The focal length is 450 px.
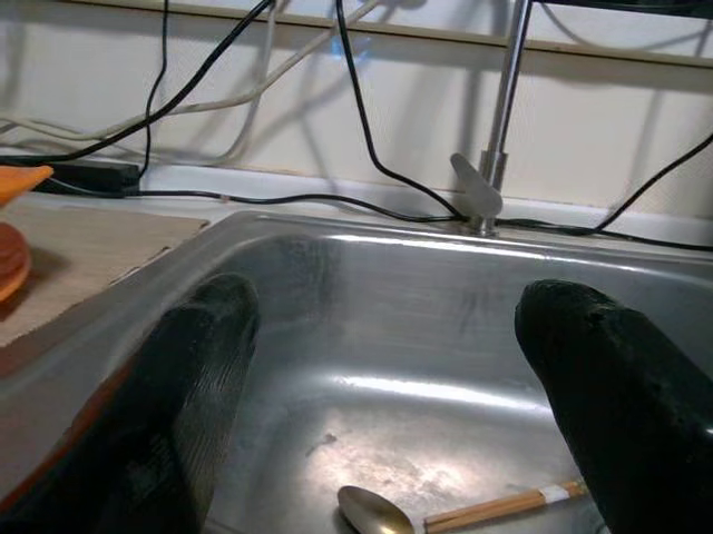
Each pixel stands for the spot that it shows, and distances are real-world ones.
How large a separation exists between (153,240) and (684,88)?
586 mm

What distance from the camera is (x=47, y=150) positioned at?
0.529m

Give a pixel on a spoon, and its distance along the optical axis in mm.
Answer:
(373, 512), 334 mm

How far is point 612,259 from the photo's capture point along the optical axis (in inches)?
18.26

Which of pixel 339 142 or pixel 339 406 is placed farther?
pixel 339 142

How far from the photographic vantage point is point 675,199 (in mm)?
549

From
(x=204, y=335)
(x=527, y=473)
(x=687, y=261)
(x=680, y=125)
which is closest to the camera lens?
(x=204, y=335)

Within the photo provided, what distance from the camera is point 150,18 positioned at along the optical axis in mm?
495

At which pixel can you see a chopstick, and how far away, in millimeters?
[501,505], 373 millimeters

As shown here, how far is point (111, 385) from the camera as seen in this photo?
0.061 m

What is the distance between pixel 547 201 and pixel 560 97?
122 mm

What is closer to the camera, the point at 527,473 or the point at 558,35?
the point at 527,473

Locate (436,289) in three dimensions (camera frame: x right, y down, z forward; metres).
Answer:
(0.082, 0.030, 0.472)

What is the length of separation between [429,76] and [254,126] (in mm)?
214

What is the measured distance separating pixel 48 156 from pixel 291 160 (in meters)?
0.269

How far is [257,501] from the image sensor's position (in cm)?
35.2

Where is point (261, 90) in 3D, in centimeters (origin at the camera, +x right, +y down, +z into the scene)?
(-9.9, -17.4, 45.2)

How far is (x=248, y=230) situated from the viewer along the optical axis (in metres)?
0.421

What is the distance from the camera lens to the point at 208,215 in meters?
0.466
